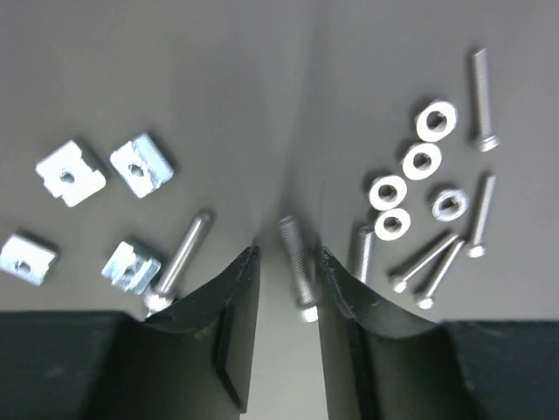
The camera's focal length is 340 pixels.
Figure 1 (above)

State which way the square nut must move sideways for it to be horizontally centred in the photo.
Right
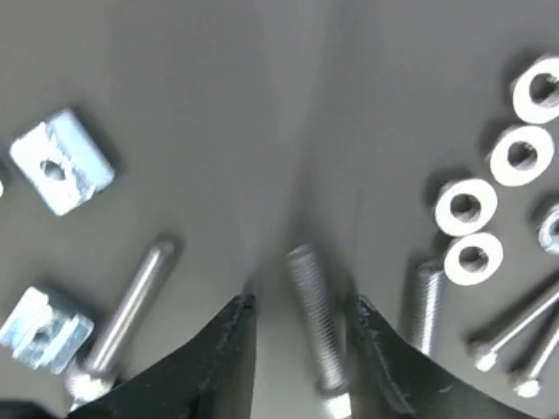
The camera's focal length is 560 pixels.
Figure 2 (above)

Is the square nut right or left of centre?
Left
